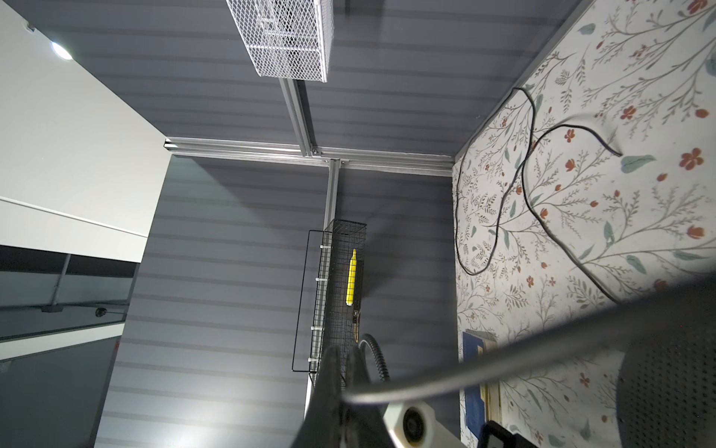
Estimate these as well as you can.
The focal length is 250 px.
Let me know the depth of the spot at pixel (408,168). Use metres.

It's about 0.82 metres away.

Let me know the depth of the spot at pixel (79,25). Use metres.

It's about 0.47 metres away.

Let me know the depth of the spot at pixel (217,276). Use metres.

It's about 0.75 metres away.

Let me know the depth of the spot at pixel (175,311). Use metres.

It's about 0.72 metres away.

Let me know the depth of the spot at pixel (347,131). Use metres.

It's about 0.72 metres away.

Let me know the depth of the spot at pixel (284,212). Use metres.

It's about 0.79 metres away.

